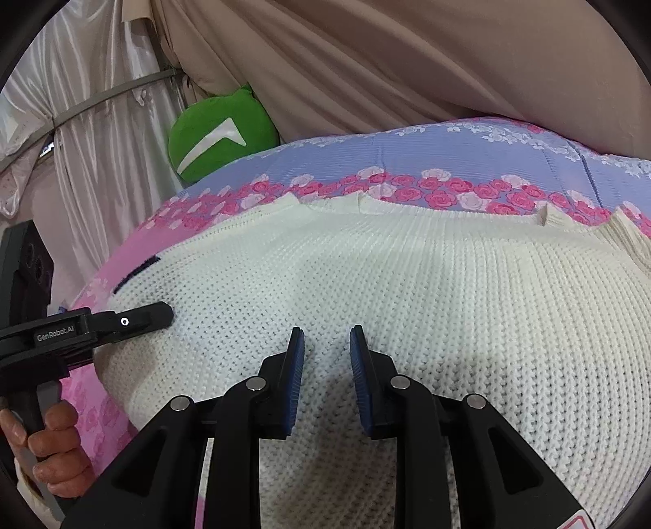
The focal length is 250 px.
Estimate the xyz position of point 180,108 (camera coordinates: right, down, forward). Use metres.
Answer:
(-0.493, -0.557, 0.613)

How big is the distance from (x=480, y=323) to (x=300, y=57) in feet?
1.965

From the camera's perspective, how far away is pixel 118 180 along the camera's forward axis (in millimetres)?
512

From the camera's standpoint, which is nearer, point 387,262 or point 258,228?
point 387,262

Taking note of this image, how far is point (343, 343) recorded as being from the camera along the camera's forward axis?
0.123m

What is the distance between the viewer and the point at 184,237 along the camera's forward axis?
365 millimetres

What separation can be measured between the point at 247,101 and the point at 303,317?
666 mm

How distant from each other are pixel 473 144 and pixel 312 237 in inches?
11.08

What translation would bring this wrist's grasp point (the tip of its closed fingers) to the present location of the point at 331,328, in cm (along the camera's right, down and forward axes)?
(0.2, -0.7, 0.2)

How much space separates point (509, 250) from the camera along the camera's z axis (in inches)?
5.03

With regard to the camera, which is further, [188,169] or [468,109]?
[188,169]

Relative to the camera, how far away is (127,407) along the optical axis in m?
0.110

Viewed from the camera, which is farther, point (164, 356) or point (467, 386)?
point (164, 356)

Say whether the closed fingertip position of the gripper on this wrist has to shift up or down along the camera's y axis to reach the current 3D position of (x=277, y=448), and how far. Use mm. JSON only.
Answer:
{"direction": "down", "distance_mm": 45}

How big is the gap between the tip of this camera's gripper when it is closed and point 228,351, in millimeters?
58

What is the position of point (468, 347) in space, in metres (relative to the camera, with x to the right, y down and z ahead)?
(0.064, 0.033, 0.098)

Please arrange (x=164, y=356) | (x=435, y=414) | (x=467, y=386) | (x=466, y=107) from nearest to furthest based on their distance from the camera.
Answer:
(x=435, y=414) → (x=467, y=386) → (x=164, y=356) → (x=466, y=107)

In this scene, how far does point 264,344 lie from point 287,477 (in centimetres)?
7.3

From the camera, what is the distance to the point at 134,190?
22.28 inches

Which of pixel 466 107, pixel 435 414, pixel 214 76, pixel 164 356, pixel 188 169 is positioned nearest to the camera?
pixel 435 414

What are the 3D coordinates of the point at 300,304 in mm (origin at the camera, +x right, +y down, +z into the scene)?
(-15, 18, 149)

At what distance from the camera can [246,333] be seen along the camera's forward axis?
0.465 ft

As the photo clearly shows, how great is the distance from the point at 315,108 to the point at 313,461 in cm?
64.1

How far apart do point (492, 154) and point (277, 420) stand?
36.7cm

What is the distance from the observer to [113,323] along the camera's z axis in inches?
4.32

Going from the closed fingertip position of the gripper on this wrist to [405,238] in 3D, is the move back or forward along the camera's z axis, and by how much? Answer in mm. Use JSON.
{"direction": "forward", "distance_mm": 37}

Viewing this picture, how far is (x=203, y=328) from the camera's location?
145 mm
